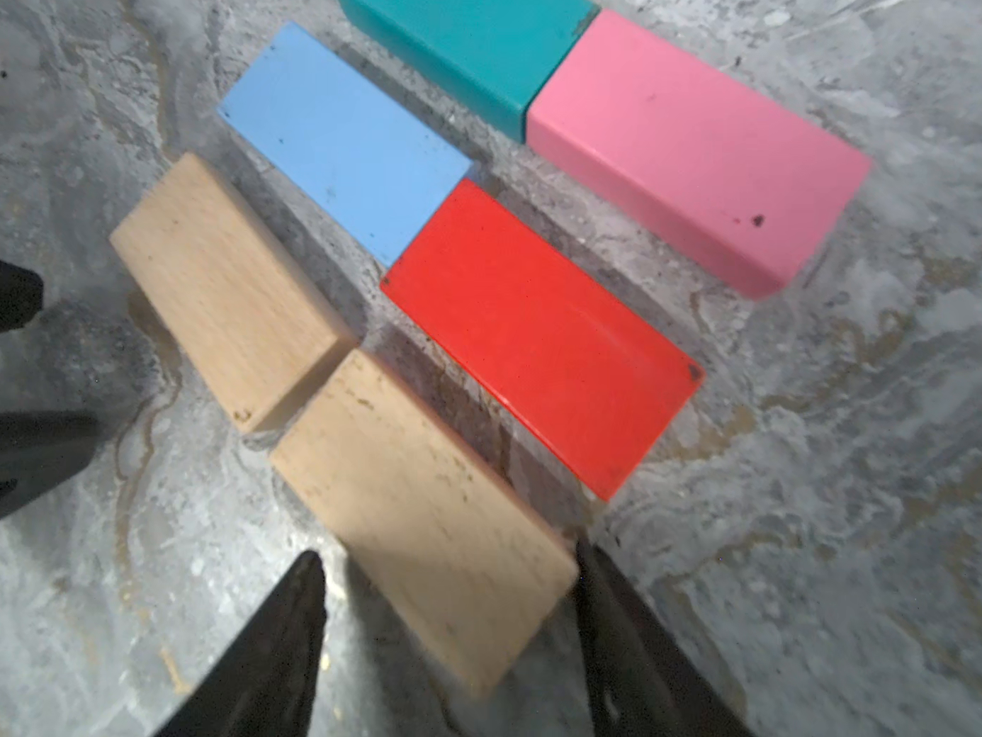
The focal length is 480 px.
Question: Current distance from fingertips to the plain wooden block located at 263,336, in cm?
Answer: 6.1

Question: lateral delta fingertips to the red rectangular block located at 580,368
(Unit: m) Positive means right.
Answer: +0.023

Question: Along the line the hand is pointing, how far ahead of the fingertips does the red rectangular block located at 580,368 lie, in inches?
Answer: 0.5

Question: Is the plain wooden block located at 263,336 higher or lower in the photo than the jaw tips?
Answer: higher

